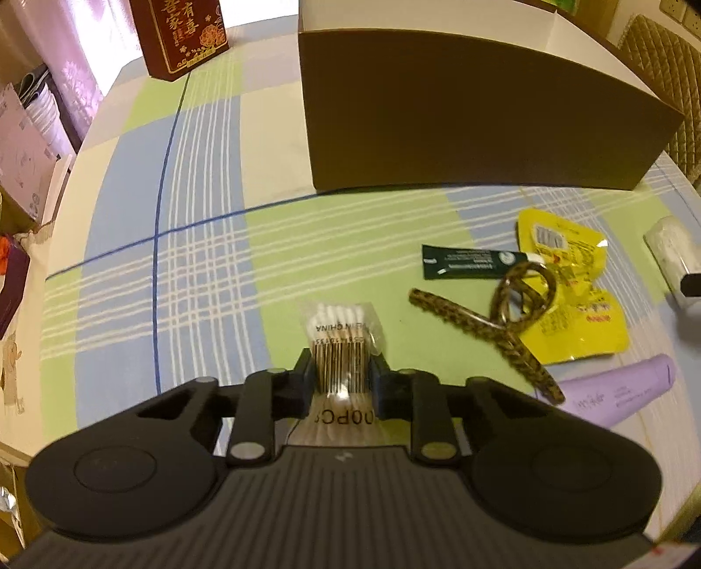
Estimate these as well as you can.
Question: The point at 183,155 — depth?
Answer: 0.254 meters

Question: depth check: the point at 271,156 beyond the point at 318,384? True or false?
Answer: true

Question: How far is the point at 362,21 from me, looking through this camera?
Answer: 0.296 meters

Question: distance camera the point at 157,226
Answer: 0.218 meters

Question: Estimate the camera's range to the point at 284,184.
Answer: 0.234 meters

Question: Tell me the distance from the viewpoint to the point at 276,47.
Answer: 0.357 meters

